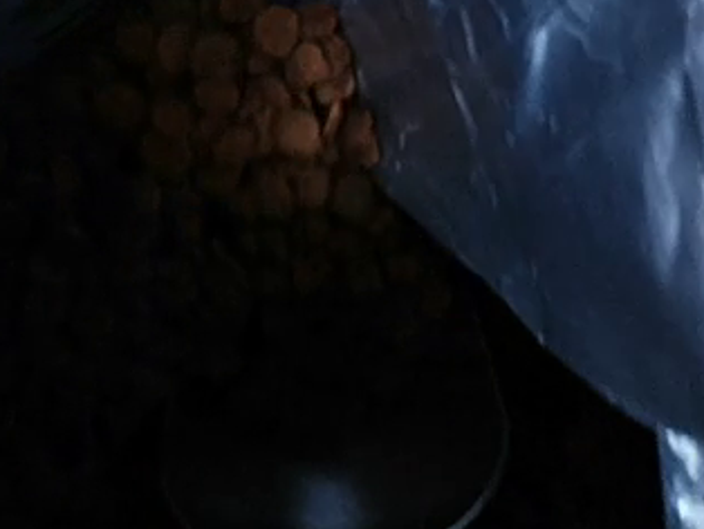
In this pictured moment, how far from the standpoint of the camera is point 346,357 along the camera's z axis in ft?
0.45

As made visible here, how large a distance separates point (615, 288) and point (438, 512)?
0.199 ft

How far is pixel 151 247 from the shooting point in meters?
0.13

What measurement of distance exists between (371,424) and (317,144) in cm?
4.9

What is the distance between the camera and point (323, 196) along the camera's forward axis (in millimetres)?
134

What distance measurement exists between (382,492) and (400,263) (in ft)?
0.14

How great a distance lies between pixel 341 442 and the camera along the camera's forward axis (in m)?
0.13

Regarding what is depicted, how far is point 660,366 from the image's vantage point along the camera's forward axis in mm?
72

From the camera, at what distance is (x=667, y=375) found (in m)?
0.07

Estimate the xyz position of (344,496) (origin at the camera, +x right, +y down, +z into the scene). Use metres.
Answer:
(-0.001, 0.038, 0.121)

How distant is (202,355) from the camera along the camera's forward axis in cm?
13.5

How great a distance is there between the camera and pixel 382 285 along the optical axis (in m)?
0.14

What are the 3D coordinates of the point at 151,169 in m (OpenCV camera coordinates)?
(-0.036, -0.017, 0.131)

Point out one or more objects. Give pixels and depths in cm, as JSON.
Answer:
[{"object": "metal scoop", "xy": [330, 478], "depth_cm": 12.3}]
